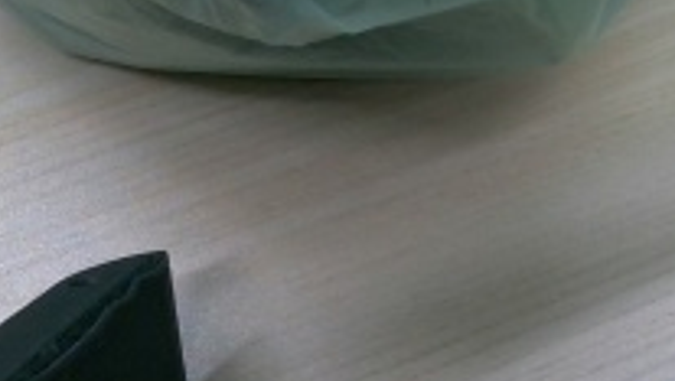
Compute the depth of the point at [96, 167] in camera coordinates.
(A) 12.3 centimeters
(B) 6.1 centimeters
A
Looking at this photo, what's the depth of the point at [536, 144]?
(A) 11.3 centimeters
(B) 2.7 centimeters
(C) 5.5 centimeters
A
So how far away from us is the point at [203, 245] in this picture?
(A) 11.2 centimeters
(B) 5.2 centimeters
A
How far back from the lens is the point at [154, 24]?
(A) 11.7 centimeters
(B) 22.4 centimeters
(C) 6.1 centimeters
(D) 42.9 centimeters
A
